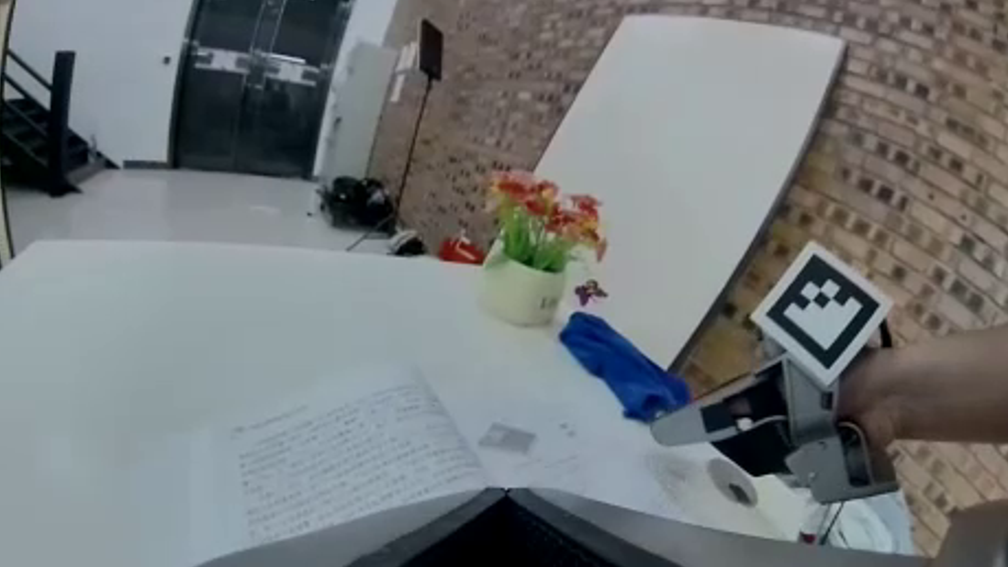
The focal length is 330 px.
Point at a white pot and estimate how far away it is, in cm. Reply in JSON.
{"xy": [523, 295], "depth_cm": 42.4}
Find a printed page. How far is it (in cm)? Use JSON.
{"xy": [367, 445], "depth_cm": 20.8}
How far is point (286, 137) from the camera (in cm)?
371.5
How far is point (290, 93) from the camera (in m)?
3.429
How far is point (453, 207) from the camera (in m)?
2.237
